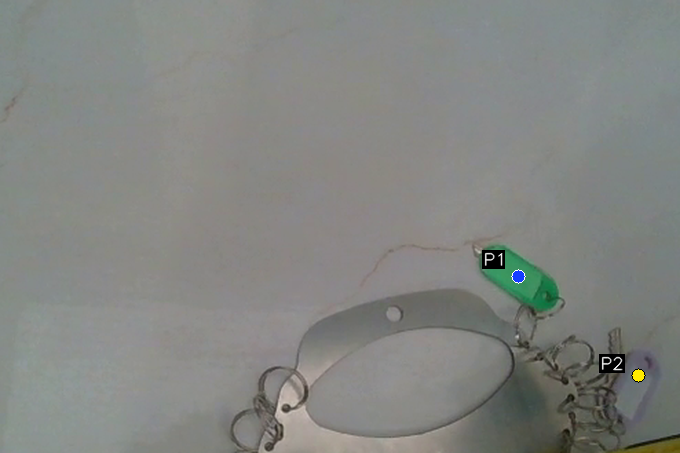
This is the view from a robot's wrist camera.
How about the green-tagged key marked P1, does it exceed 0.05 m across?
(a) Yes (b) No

(b) No

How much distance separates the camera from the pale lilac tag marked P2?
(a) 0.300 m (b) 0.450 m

(a) 0.300 m

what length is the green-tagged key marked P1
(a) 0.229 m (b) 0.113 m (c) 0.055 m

(c) 0.055 m

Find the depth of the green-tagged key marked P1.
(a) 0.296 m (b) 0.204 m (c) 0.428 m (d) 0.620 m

(a) 0.296 m

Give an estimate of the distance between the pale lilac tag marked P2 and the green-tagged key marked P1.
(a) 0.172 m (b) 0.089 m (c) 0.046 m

(b) 0.089 m

